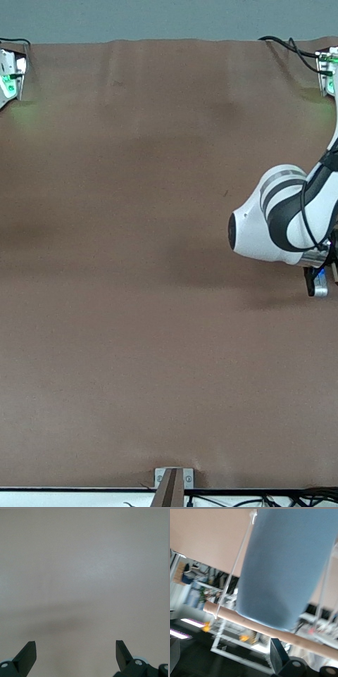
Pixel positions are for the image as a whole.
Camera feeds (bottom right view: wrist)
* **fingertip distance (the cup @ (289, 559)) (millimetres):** 109
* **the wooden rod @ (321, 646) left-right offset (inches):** right by 4.6
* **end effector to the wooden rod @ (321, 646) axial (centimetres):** 2.1
